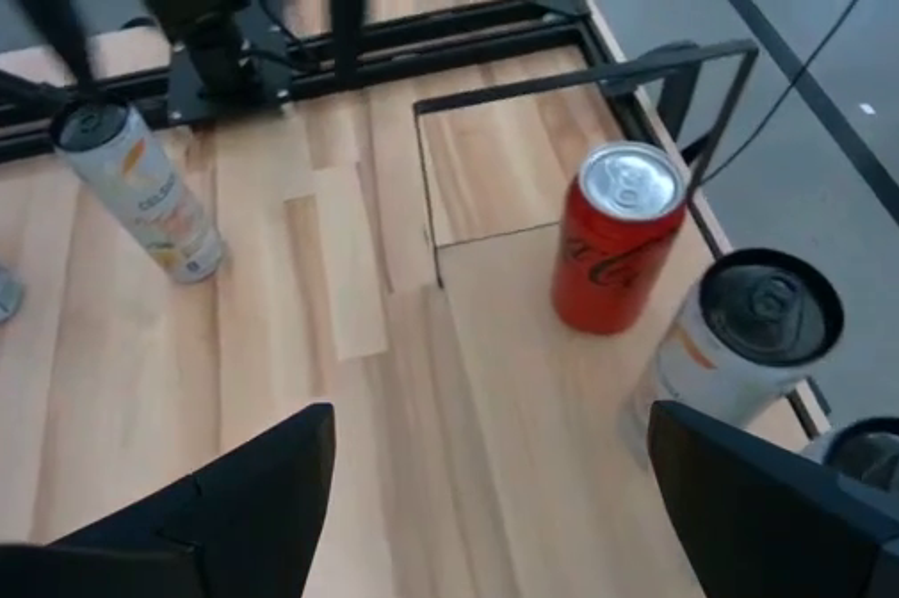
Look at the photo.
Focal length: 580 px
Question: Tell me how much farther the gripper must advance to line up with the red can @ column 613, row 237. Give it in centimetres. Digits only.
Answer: 20.7

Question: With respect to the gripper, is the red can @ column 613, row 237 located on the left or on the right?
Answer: right

